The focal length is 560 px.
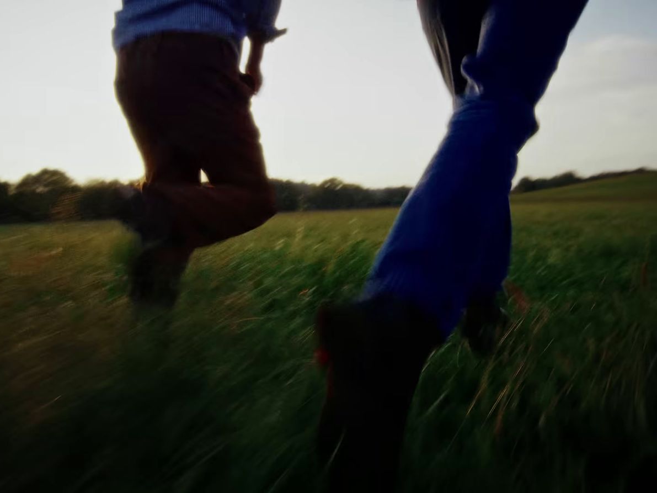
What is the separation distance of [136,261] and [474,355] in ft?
3.39

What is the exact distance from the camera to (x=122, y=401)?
955 mm

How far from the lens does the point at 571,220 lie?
9.21 m

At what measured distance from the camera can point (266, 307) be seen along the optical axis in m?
2.32

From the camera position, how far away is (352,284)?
2658 millimetres

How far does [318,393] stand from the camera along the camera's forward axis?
1.27 metres

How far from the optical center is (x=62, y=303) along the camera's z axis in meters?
1.37

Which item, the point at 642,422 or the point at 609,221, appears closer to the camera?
the point at 642,422

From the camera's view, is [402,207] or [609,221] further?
[609,221]

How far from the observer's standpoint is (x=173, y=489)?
81cm

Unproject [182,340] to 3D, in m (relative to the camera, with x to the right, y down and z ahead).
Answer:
(-0.32, 0.20, 1.22)

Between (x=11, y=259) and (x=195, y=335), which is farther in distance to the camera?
(x=11, y=259)

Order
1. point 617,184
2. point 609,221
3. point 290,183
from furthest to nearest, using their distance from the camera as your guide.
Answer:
point 617,184
point 609,221
point 290,183

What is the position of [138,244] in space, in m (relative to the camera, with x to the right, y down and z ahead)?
(-0.55, 0.00, 1.60)

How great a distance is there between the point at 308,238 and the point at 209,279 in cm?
229

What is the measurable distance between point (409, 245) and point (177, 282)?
2.80 ft

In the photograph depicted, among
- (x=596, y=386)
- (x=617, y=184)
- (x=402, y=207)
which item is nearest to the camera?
(x=402, y=207)

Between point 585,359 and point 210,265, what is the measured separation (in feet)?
4.43

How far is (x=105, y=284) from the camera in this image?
68.4 inches

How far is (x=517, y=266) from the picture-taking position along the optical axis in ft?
12.1

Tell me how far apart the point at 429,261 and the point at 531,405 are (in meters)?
0.57

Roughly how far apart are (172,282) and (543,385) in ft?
3.38

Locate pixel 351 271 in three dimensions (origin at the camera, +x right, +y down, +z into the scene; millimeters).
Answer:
(120, 133, 2973)
